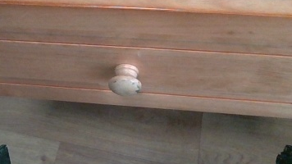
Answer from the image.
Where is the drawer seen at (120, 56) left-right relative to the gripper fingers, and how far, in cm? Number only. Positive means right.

-0.3

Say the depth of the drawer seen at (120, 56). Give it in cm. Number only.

24.0

